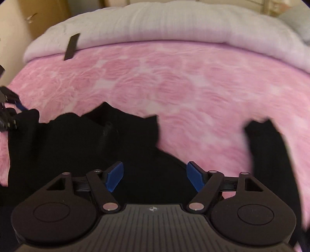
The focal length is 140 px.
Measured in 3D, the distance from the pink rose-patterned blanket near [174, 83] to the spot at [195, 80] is 56 mm.
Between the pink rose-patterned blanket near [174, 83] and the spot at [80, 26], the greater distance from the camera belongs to the spot at [80, 26].
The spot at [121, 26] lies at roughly 494 mm from the camera.
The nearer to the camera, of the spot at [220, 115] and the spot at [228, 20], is the spot at [220, 115].
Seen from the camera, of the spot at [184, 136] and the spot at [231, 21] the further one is the spot at [231, 21].
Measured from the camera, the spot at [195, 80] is 346 mm away.
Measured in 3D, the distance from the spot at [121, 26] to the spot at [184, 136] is 555 mm.
